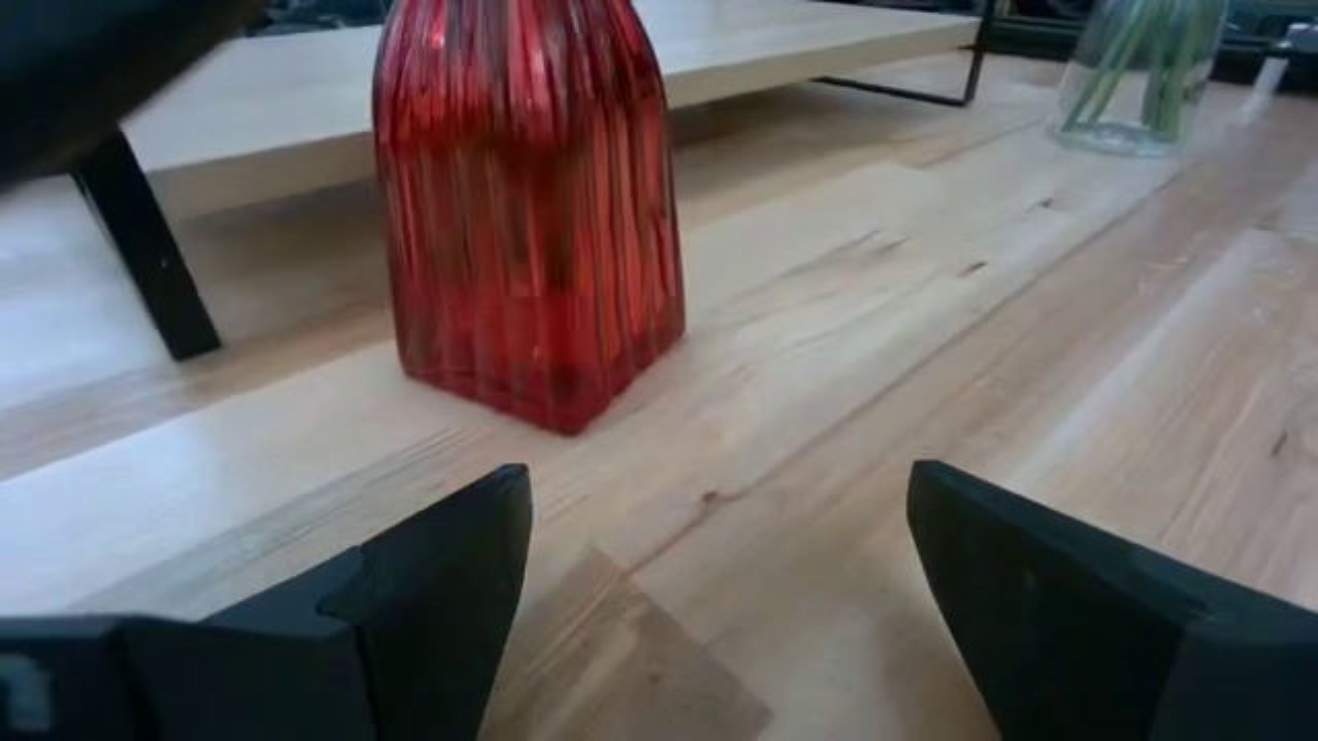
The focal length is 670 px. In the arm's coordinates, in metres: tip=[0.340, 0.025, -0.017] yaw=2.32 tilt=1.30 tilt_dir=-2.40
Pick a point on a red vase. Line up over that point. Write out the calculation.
Red vase: pixel (519, 83)
Where the gripper would land: (721, 534)
Offset right in the picture ≈ -0.036 m
Offset up in the picture ≈ 0.045 m
Picture right, in the arm's axes = (cos(yaw), sin(yaw)) = (cos(2.32), sin(2.32)) = (-0.681, 0.732)
Picture up, in the arm's axes = (-sin(yaw), cos(yaw)) = (-0.732, -0.681)
Move = offset right * picture right + offset up * picture up = -0.036 * (-0.681, 0.732) + 0.045 * (-0.732, -0.681) = (-0.008, -0.057) m
Target = tip + move = (0.340, 0.025) + (-0.008, -0.057) = (0.332, -0.032) m
Length of the move = sqrt((-0.008)^2 + (-0.057)^2) = 0.058 m
Lined up to begin with (within 0.02 m)? 0.058 >= 0.02, so no
